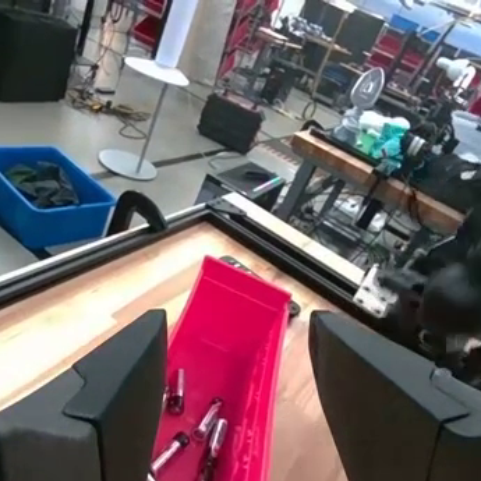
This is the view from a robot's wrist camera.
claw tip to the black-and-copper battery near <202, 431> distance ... 34.0 cm
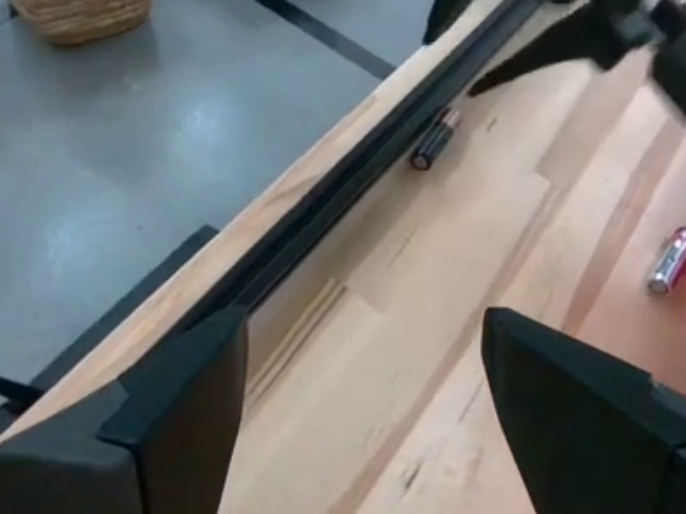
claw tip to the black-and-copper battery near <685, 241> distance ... 30.0 cm
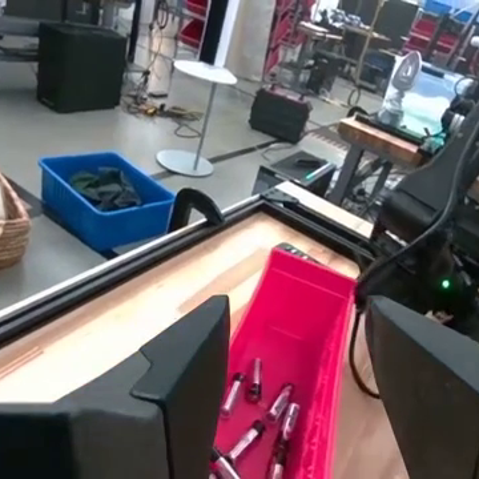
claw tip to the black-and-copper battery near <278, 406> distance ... 34.6 cm
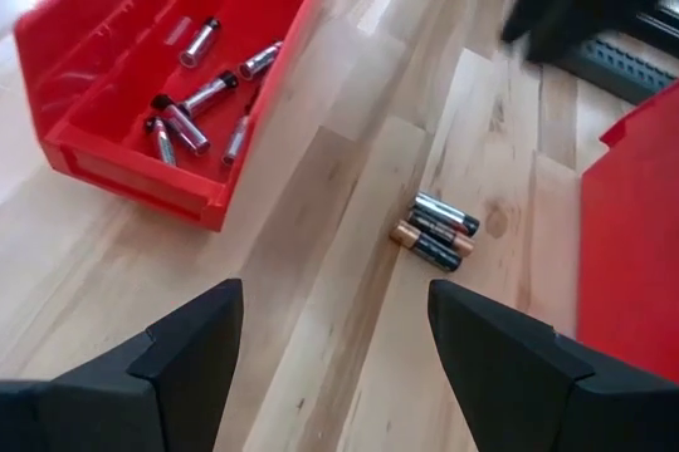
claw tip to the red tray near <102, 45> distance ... 19.2 cm
